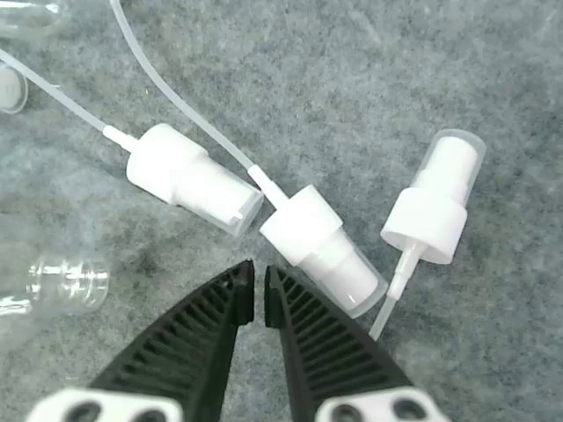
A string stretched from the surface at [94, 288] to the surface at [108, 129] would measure 5.8 cm.
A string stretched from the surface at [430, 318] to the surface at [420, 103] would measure 7.9 cm.
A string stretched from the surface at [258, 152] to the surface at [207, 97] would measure 3.0 cm.
